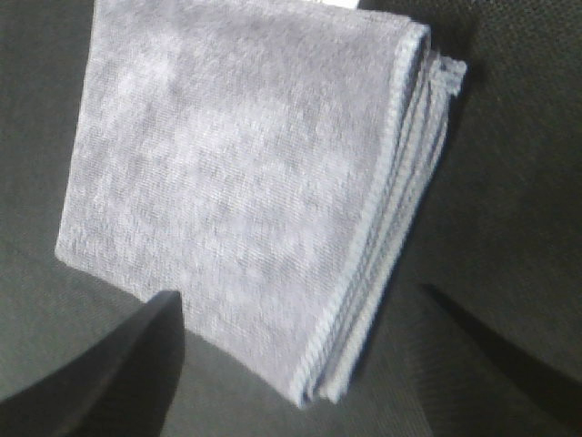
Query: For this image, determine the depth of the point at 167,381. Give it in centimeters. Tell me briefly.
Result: The camera sees the point at 167,381 at a depth of 10.6 cm.
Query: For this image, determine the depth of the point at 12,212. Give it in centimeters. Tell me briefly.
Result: The camera sees the point at 12,212 at a depth of 29.6 cm.
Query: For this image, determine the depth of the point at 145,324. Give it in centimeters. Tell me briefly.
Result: The camera sees the point at 145,324 at a depth of 9.6 cm.
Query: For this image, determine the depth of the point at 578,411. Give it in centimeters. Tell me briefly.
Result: The camera sees the point at 578,411 at a depth of 6.5 cm.
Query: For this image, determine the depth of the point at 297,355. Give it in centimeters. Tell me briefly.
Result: The camera sees the point at 297,355 at a depth of 18.3 cm.
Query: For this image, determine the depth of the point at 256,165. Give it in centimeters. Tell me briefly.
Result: The camera sees the point at 256,165 at a depth of 18.7 cm.
